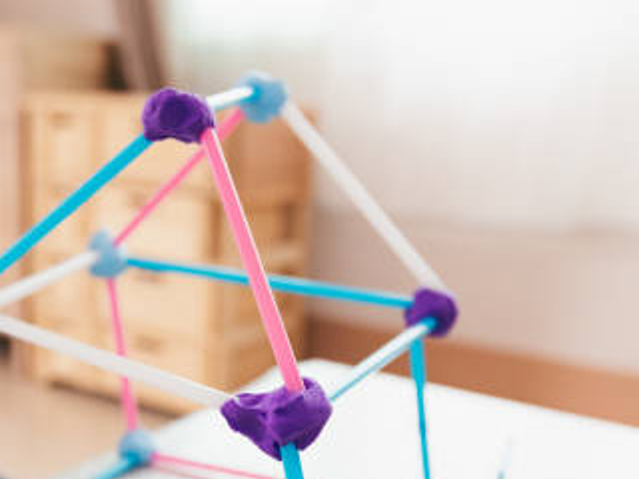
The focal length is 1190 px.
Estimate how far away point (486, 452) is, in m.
0.531
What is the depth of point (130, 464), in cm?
51.0
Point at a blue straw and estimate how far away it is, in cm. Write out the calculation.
Pixel: (276, 282)
Edge pixels: (128, 260), (410, 302)
Size in the image = √((410 − 128)² + (302 − 260)²) = 285 px
Physical size ≈ 10.9 cm
Distance from the camera = focal length × physical size / size in the image = 1190 × 10.9 / 285 = 45.5 cm
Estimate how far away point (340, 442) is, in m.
0.539
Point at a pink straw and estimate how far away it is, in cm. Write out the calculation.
Pixel: (252, 262)
Edge pixels: (206, 130), (296, 392)
Size in the image = √((296 − 206)² + (392 − 130)²) = 277 px
Physical size ≈ 7.8 cm
Distance from the camera = focal length × physical size / size in the image = 1190 × 7.8 / 277 = 33.5 cm
